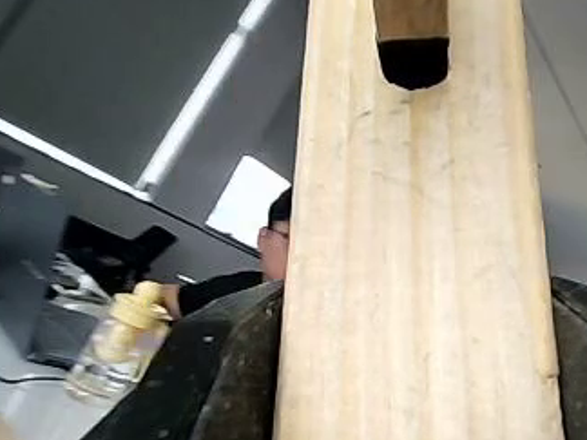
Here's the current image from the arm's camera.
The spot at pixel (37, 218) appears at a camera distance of 0.978 meters.
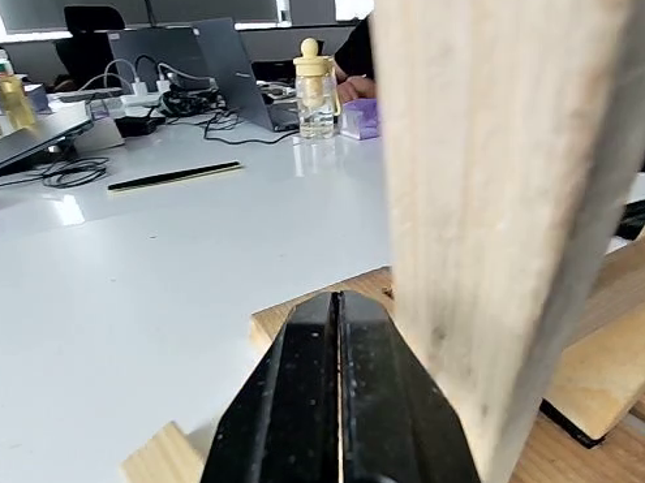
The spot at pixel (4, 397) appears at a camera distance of 0.262 meters.
